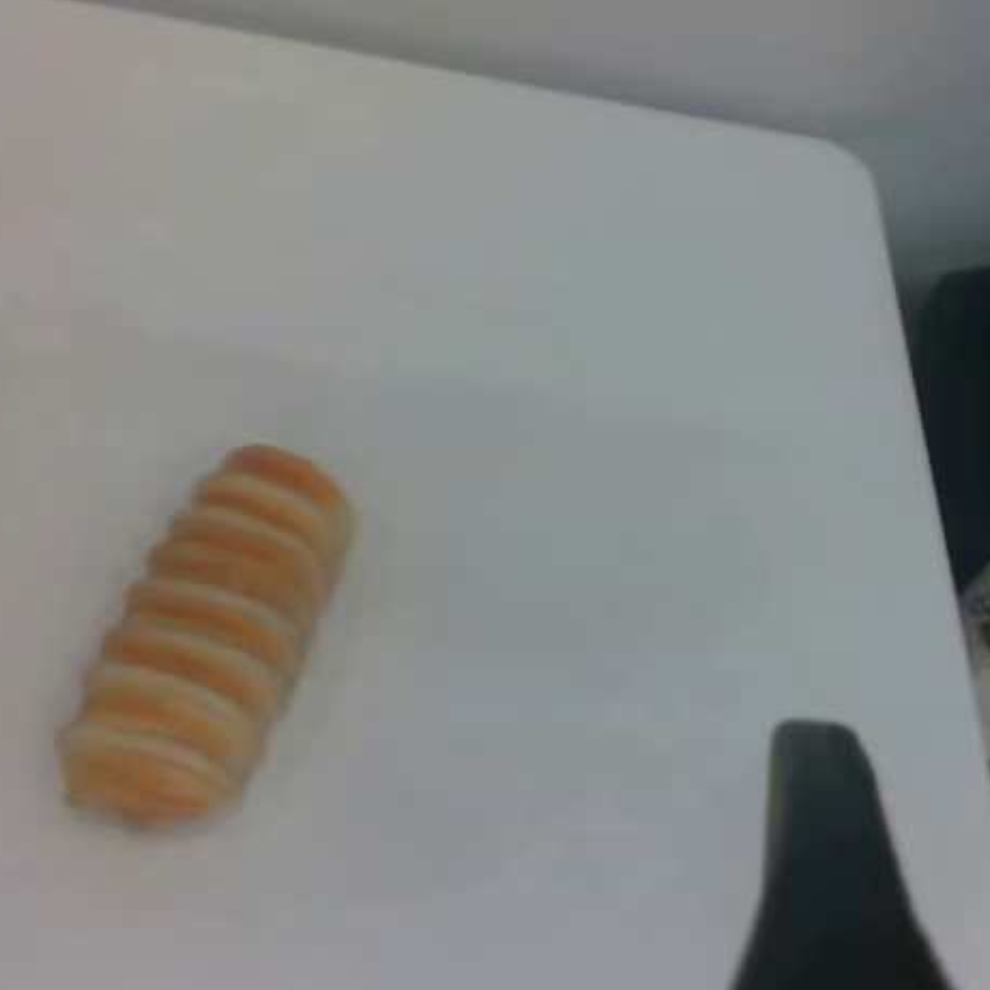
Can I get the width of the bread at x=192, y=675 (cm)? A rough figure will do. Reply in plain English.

Measured across, the bread at x=192, y=675 comes to 6 cm.

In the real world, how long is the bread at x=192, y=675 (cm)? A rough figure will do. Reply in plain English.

A ruler laid along the bread at x=192, y=675 would read about 14 cm.

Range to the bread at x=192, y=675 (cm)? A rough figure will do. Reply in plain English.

The bread at x=192, y=675 appears at a camera distance of 43 cm.

